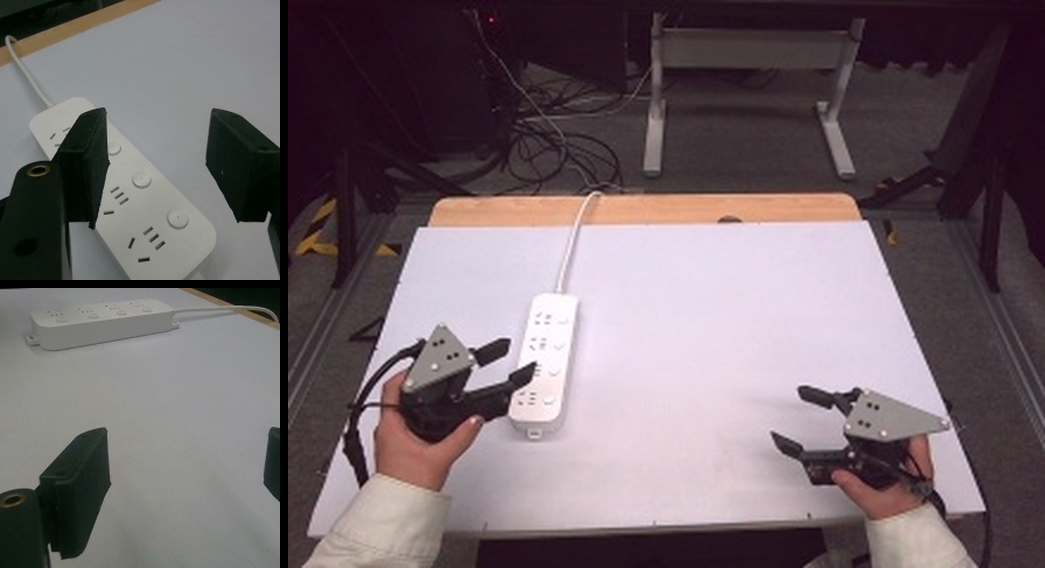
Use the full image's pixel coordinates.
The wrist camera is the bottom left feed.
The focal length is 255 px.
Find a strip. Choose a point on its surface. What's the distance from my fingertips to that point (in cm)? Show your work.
Where the fingertips would meet: pixel (180, 442), depth ≈ 11.2 cm
Strip: pixel (100, 319), depth ≈ 33.3 cm
Forward = object depth - fingertip depth = 33.3 - 11.2 = 22.1 cm
Right of the fingertips ≈ -8.7 cm
Down from the fingertips ≈ -14.9 cm
Total distance = sqrt(forward^2 + right^2 + down^2) = sqrt(22.1^2 + (-8.7)^2 + (-14.9)^2) = 28.0 cm
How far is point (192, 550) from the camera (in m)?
0.152
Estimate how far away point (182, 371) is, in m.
0.312
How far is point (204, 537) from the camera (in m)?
0.159
